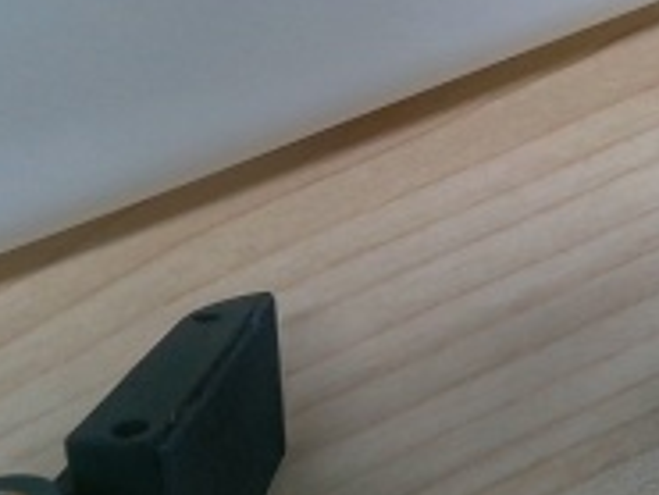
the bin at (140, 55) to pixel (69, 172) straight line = 22 mm
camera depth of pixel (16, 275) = 129 mm
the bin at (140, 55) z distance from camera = 101 mm
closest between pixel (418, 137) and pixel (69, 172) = pixel (69, 172)
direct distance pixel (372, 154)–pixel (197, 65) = 38 mm
